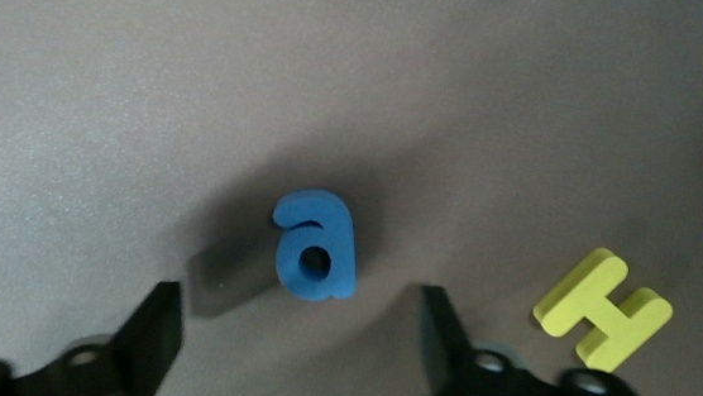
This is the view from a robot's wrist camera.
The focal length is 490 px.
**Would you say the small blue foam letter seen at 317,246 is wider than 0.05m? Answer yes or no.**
No

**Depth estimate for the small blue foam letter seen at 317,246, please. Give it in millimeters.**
About 152mm

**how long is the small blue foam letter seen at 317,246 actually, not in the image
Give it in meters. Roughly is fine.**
About 0.03m

